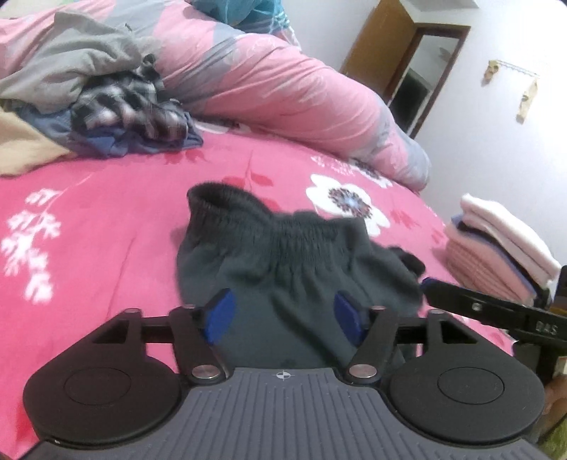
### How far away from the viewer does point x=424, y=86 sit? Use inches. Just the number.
84.2

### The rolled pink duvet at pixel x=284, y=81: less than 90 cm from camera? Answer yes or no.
yes

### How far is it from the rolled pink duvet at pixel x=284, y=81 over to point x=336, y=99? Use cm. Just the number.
17.1

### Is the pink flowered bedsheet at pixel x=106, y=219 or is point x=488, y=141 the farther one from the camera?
point x=488, y=141

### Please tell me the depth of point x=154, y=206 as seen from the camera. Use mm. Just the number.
306

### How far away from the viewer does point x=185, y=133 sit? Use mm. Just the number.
435

